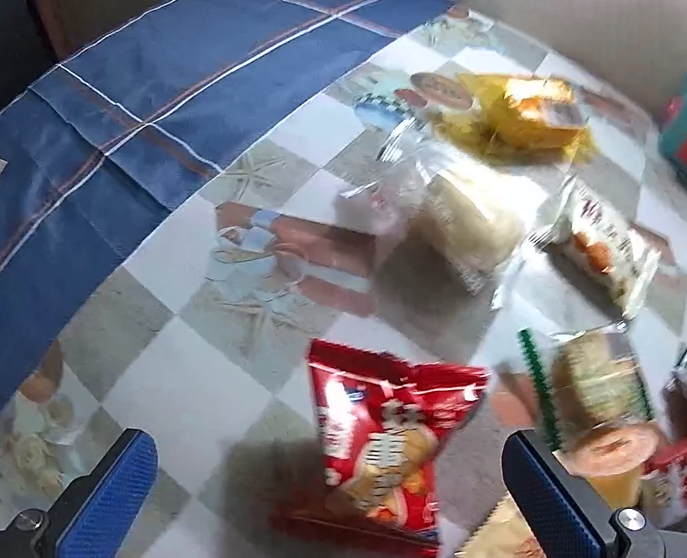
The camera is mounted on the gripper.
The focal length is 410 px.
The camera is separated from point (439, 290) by 8.4 in.
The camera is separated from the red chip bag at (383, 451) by 5.3 in.
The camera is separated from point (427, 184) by 7.8 in.
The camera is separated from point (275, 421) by 6.9 in.
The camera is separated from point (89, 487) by 2.7 in.
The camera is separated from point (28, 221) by 8.6 in.
